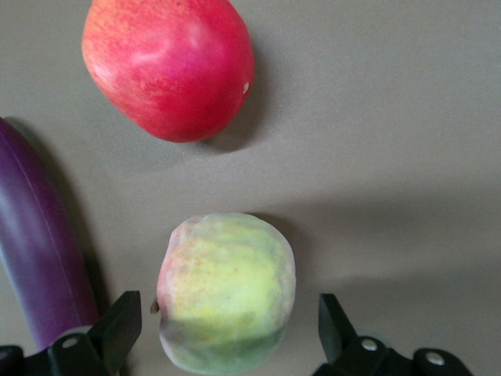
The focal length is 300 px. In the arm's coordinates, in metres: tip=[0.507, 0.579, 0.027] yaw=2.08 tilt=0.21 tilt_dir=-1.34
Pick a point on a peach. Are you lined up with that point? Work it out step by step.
Peach: pixel (225, 291)
Where the gripper would land: (232, 299)
Gap right in the picture ≈ 0.006 m, ignoring height (the point only appears left of the landing spot because of the viewpoint)
Gap up in the picture ≈ 0.019 m
Picture right, in the arm's axes = (cos(yaw), sin(yaw)) = (cos(2.08), sin(2.08)) = (-0.487, 0.873)
Picture up, in the arm's axes = (-sin(yaw), cos(yaw)) = (-0.873, -0.487)
Move = gap right × picture right + gap up × picture up = 0.006 × (-0.487, 0.873) + 0.019 × (-0.873, -0.487) = (-0.020, -0.004) m
Goal = tip + move = (0.507, 0.579) + (-0.020, -0.004) = (0.487, 0.575) m
Length of the move = √((-0.020)² + (-0.004)²) = 0.02040 m
Lined up (within 0.02 m)? 0.02040 ≥ 0.02, so no
